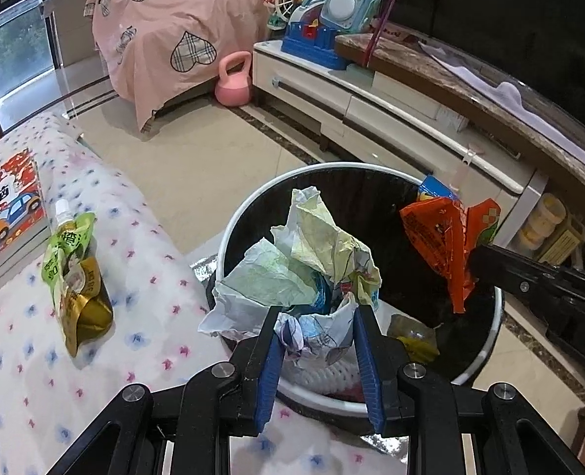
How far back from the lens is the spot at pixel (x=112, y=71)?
About 1.11 metres
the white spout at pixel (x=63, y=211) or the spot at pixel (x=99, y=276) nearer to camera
The spot at pixel (x=99, y=276)
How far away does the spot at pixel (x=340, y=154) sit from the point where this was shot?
About 1.08 metres
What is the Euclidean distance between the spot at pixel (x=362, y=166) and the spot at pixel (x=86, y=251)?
About 0.24 metres
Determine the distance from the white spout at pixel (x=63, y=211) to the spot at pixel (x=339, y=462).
About 0.29 metres
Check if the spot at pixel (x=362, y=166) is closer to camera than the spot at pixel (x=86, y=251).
No
